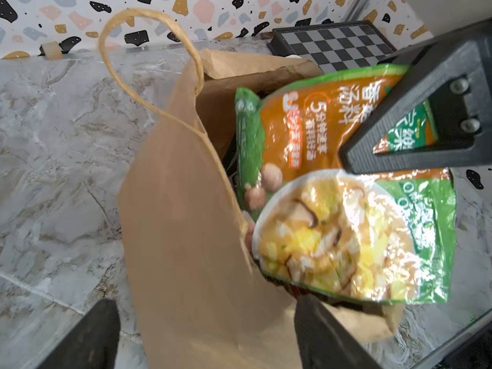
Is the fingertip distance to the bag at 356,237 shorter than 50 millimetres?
no
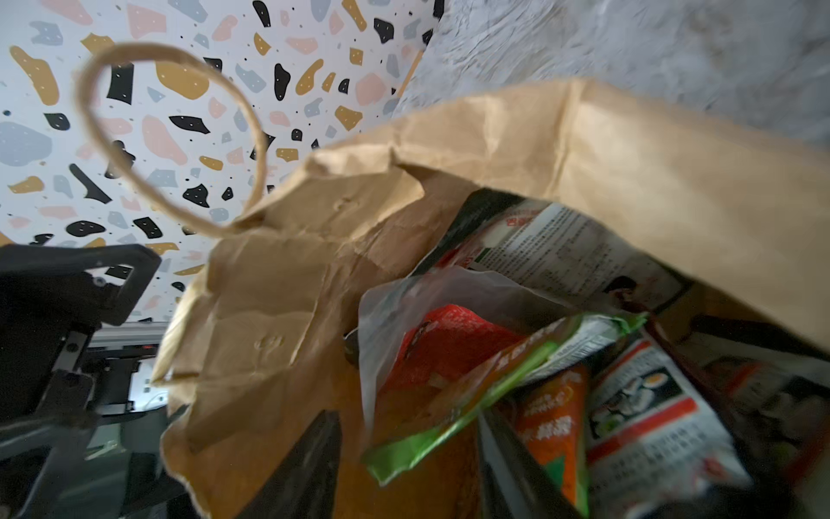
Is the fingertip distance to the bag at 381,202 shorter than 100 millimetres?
yes
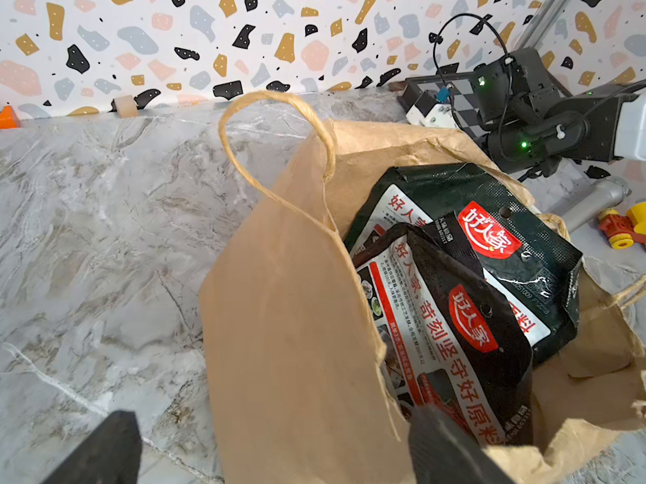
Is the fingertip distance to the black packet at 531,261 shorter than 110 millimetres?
no
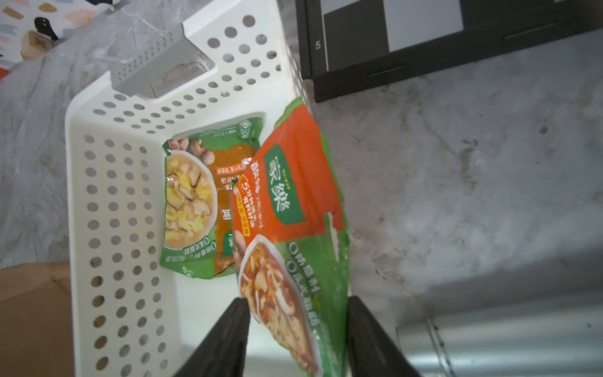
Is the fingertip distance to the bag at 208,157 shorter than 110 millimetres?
no
